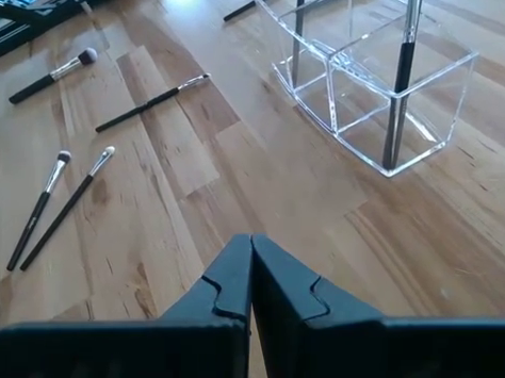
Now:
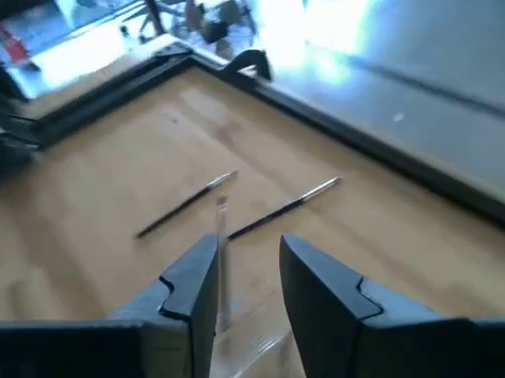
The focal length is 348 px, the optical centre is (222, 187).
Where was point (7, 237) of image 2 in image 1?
[119, 32]
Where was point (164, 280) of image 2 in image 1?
on the gripper
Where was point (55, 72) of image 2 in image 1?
out of view
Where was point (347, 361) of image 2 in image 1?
on the gripper
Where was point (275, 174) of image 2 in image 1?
out of view
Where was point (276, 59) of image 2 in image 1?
out of view
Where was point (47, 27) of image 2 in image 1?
out of view
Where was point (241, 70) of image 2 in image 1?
out of view
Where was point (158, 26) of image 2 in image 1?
out of view
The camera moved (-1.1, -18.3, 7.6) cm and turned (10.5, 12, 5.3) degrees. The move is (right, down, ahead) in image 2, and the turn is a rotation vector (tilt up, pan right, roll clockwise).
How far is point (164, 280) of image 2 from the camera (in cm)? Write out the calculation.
Same point in image 1: it moves with the camera, so can't triangulate
Estimated depth ≈ 7.3 cm
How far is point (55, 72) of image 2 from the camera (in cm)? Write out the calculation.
Same point in image 1: out of view, so can't triangulate
Estimated depth ≈ 279.2 cm
